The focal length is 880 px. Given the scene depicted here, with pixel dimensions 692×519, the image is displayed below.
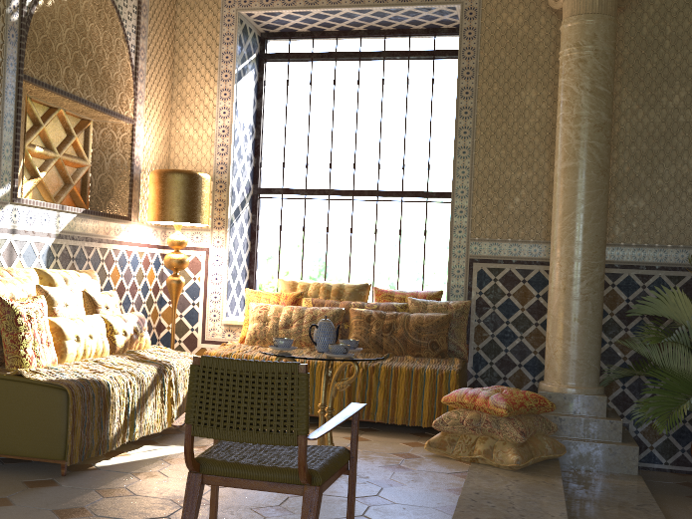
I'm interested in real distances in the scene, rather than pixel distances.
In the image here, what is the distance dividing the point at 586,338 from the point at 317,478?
18.4ft

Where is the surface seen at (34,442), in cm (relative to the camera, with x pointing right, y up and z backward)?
(-239, -140, -662)

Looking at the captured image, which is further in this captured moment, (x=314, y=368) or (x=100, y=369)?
(x=314, y=368)

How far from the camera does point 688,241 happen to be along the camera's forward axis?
10102 mm

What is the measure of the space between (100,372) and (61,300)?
939mm

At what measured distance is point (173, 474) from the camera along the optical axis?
22.8 feet

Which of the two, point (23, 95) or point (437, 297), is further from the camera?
point (437, 297)

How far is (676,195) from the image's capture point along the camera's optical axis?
33.2 feet

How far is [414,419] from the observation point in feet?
30.6

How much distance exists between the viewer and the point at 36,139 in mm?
8868

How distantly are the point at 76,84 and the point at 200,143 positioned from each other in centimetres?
253

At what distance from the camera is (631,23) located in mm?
10296

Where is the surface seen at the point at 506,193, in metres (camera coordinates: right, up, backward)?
(1.88, 0.77, -10.52)

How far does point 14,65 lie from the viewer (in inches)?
312

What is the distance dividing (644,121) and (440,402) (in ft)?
13.2

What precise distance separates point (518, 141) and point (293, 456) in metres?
6.64

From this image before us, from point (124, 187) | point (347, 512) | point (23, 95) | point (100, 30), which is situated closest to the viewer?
point (347, 512)

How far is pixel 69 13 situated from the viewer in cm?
883

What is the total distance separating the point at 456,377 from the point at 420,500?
2779 mm

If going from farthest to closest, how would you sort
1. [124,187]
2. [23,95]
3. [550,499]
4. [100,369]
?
1. [124,187]
2. [23,95]
3. [100,369]
4. [550,499]

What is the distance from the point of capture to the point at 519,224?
10.5 m

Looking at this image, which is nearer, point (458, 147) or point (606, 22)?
point (606, 22)

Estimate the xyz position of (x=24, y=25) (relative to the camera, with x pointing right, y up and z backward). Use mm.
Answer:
(-2959, 2153, -8016)
